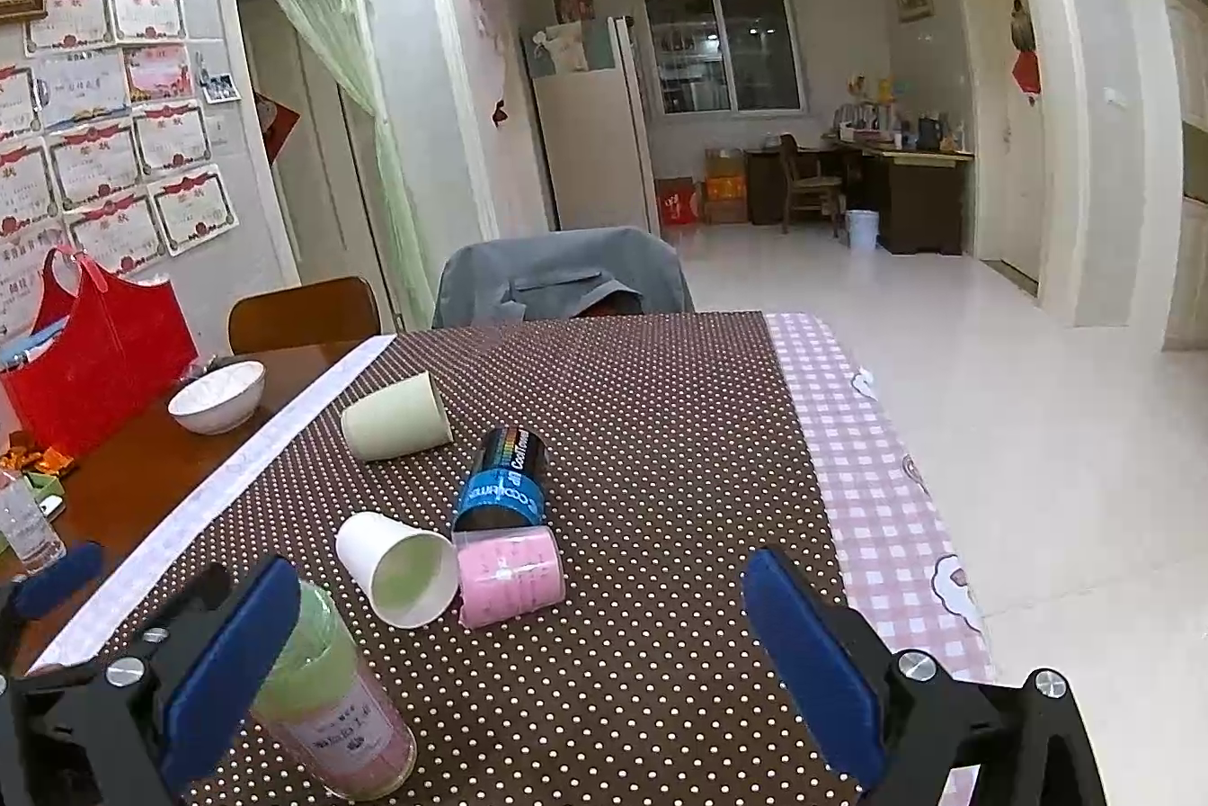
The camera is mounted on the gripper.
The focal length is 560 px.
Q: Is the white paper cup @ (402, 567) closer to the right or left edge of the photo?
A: left
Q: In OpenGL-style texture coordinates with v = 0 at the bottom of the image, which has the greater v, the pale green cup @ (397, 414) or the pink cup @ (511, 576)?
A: the pale green cup
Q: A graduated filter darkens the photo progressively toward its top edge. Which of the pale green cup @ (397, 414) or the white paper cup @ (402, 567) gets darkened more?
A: the pale green cup
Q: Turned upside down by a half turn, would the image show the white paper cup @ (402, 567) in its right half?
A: yes
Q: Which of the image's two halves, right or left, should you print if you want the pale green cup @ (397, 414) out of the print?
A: right
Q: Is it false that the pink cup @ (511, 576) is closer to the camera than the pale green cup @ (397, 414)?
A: no
